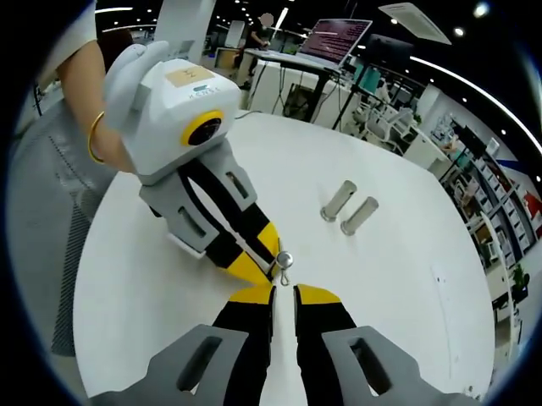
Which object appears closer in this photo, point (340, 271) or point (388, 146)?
point (340, 271)

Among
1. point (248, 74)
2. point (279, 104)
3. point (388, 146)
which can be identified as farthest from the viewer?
point (388, 146)

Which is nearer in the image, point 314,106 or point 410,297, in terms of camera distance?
point 410,297

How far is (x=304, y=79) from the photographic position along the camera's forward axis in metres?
1.479

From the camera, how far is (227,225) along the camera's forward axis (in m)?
0.199

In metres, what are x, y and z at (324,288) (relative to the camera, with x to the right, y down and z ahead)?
(0.050, 0.092, 0.183)

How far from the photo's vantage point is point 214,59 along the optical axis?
3.278 metres

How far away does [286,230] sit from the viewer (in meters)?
0.219

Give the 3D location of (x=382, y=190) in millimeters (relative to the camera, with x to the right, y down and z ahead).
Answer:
(231, -36, 356)

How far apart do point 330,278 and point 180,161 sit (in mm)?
191

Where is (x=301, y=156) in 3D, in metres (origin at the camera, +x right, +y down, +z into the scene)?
(0.041, -0.097, 0.337)

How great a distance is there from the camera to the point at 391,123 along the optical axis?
5.904ft

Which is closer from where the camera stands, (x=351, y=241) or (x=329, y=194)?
(x=351, y=241)

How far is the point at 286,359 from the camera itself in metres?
0.122

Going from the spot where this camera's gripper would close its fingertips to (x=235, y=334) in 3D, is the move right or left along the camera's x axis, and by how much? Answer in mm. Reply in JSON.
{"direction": "left", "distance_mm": 22}

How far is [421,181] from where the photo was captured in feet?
1.715

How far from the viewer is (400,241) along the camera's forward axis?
0.883 feet

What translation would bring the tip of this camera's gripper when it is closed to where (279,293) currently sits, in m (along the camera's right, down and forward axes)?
(-0.004, 0.026, 0.042)

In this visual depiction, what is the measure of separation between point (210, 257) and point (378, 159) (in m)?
0.525

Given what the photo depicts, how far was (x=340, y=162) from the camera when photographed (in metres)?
0.371

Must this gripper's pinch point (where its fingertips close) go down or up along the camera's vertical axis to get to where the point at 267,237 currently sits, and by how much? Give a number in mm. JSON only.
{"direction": "up", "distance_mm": 36}

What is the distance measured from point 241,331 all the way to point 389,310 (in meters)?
0.219

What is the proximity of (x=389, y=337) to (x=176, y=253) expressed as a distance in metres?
0.276

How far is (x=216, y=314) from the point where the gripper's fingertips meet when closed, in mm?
74

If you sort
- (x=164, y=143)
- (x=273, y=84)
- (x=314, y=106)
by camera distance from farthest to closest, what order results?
(x=273, y=84)
(x=314, y=106)
(x=164, y=143)

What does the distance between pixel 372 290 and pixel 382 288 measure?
21mm

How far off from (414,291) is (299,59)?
636mm
